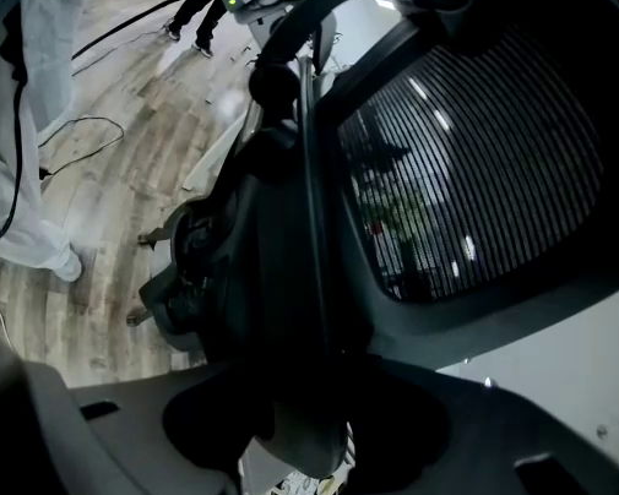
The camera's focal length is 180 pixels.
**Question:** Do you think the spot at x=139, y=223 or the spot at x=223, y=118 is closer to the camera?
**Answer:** spot at x=139, y=223

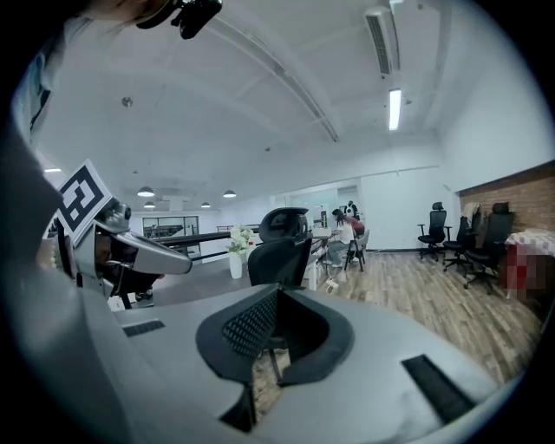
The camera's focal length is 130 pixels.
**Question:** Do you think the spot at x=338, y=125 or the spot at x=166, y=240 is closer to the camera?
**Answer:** spot at x=166, y=240

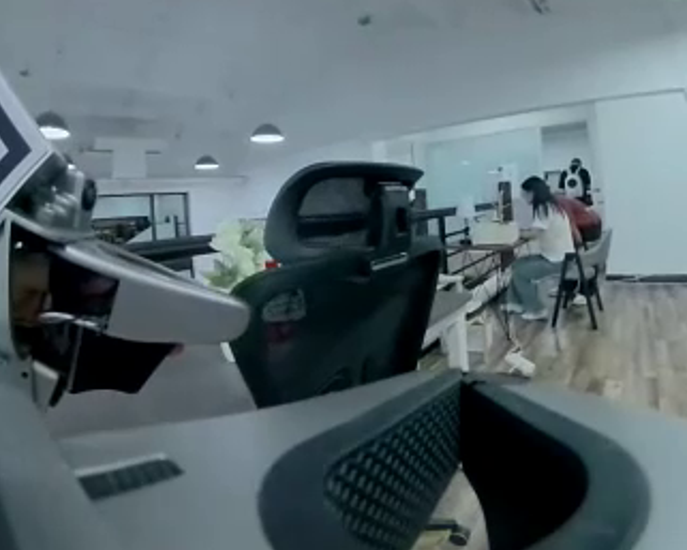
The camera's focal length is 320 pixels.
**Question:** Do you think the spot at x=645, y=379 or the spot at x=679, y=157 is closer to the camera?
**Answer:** spot at x=645, y=379

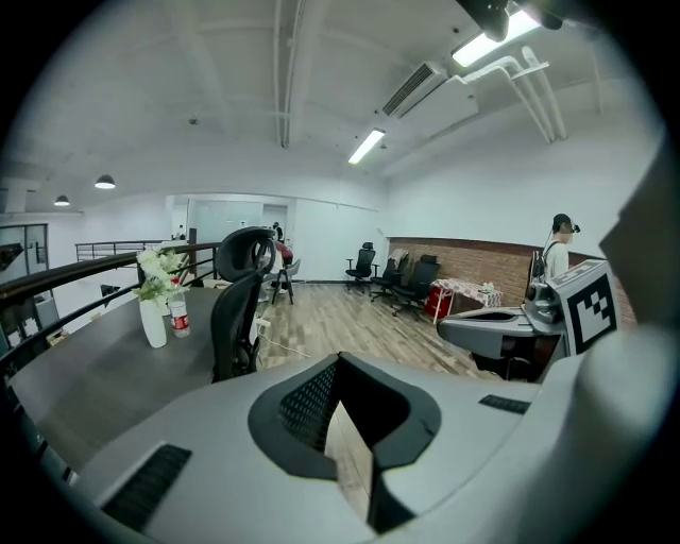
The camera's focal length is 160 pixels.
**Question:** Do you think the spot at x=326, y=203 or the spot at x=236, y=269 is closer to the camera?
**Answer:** spot at x=236, y=269

